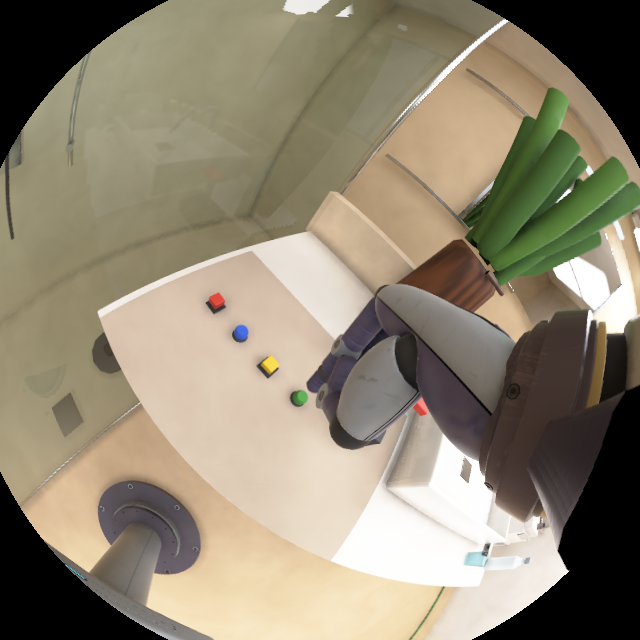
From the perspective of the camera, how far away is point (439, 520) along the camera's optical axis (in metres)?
0.325

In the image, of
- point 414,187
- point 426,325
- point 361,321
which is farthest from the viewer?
point 414,187

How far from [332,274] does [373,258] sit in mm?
147

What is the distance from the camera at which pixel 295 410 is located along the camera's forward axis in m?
0.359

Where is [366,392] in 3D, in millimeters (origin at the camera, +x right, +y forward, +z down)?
(19, 82, 29)

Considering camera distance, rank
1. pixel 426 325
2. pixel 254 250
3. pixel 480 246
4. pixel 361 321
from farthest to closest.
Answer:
1. pixel 254 250
2. pixel 480 246
3. pixel 361 321
4. pixel 426 325

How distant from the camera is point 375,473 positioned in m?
0.357

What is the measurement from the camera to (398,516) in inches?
12.39

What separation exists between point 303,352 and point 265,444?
7.95 inches

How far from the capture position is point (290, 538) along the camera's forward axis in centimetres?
21.3

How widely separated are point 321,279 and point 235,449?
485 mm

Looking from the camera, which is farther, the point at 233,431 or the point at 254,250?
the point at 254,250

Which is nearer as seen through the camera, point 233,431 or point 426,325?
point 426,325

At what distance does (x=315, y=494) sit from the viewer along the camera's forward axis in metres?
0.282

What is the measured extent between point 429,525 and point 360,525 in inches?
10.27

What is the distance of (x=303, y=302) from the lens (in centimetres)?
52.2

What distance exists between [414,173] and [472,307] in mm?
1196

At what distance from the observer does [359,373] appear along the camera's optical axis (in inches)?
3.42

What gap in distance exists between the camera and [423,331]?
73 millimetres

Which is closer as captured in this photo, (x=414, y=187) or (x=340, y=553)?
(x=340, y=553)

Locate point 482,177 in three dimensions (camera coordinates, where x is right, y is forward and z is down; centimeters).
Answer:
(102.9, 85.3, -90.3)

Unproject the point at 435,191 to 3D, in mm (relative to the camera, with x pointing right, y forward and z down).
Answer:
(761, 1084, -847)

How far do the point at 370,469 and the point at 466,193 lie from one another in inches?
60.22
